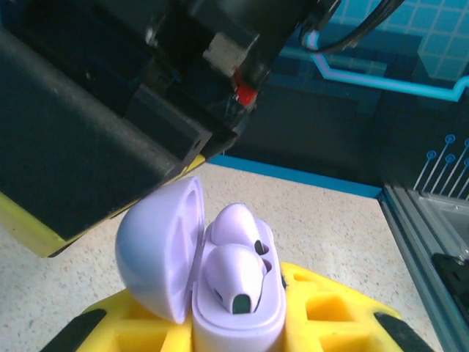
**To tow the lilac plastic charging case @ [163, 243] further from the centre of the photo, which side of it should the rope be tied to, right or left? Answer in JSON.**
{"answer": "left"}

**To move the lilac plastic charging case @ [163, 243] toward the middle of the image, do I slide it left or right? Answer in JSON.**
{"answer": "right"}

